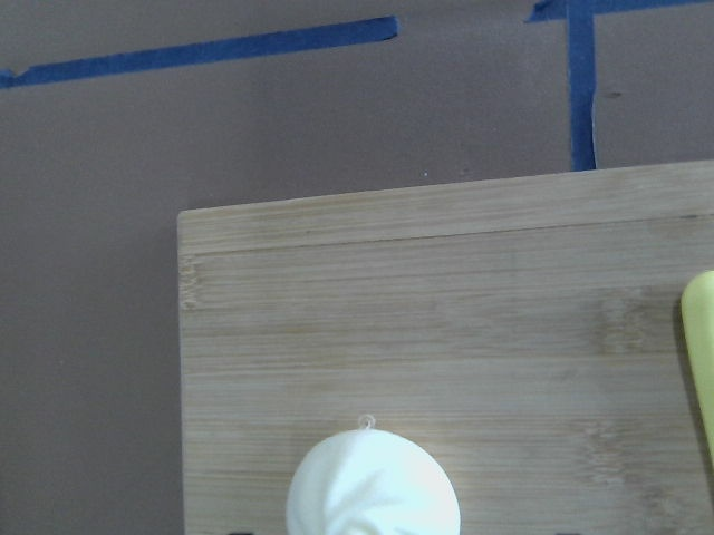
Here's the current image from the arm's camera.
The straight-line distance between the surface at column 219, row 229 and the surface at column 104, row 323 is 7.9 cm.
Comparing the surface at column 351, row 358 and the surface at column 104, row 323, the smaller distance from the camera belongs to the surface at column 351, row 358.
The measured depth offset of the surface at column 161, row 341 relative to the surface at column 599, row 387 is 5.5 cm.
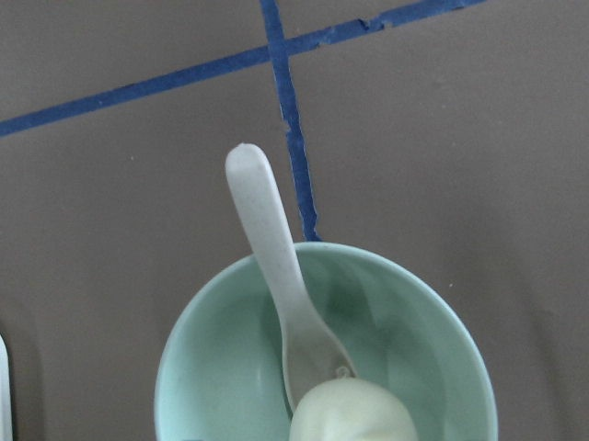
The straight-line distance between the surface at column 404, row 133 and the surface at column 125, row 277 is 17.8 cm.
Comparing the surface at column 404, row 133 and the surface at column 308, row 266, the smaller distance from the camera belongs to the surface at column 308, row 266.
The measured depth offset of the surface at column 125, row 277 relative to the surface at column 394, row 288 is 7.5 cm.
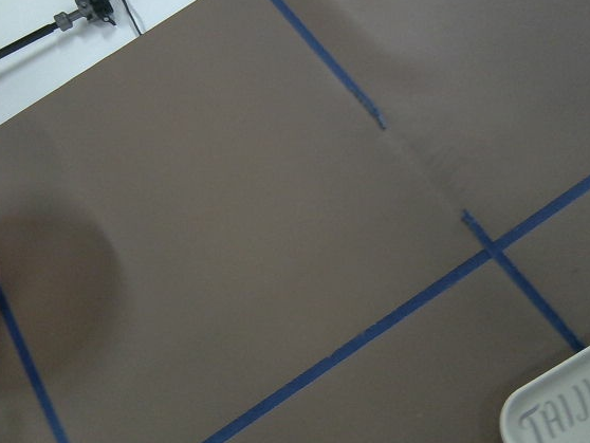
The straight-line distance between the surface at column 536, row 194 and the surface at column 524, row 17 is 18.2 cm.
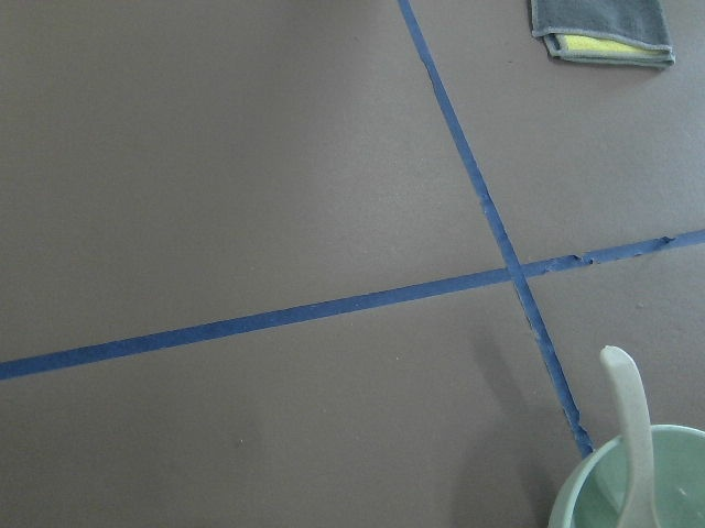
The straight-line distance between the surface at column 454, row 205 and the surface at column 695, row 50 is 31.2 cm.
